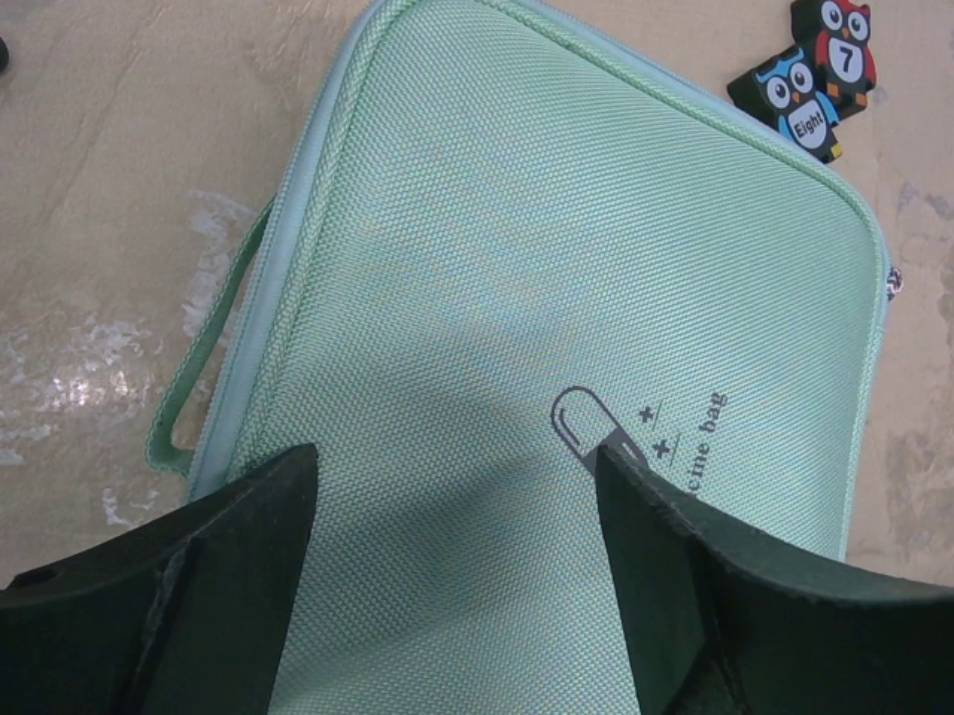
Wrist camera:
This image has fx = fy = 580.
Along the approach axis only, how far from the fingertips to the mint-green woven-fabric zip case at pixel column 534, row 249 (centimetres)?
roughly 5.5 cm
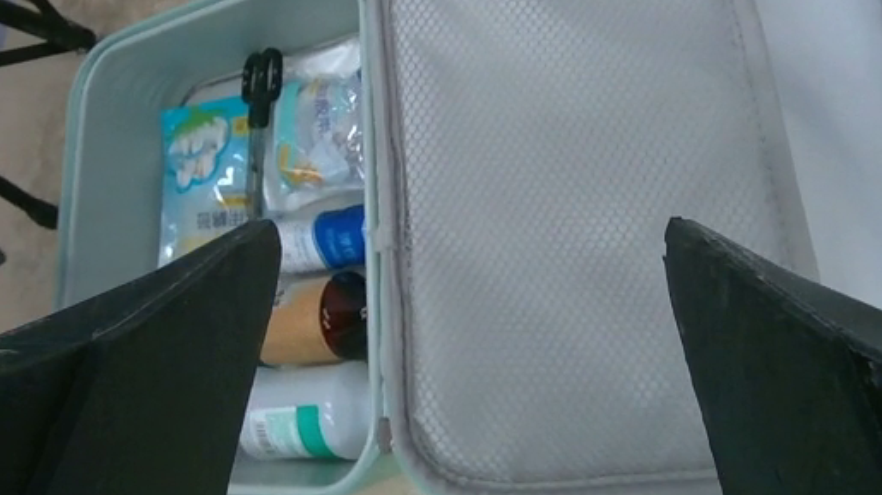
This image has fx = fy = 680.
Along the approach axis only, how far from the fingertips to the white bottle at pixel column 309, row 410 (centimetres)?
roughly 3.0 cm
